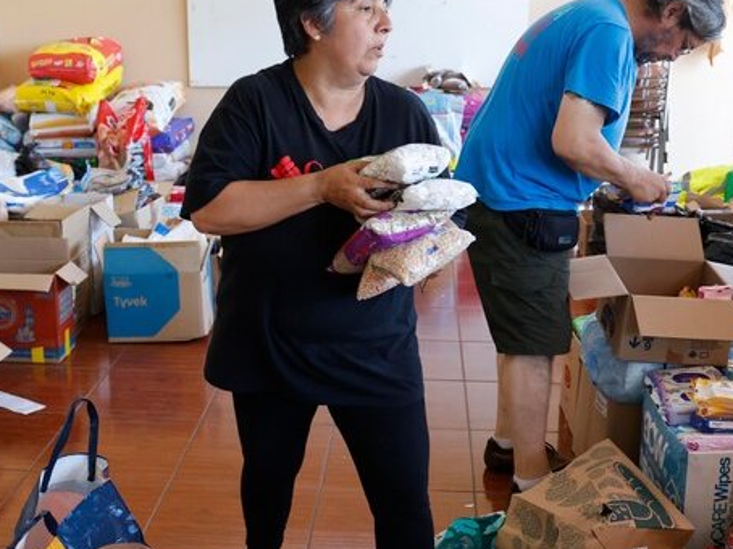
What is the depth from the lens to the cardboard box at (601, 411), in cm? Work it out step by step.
Edge pixels: (576, 353), (576, 456)
Real size across the line of sight ≈ 26.4 cm
Size in pixels = 456 - 353 = 103 px
Focal length ≈ 1060 px
Distance = focal length × real size / size in pixels = 1060 × 26.4 / 103 = 271.7 cm
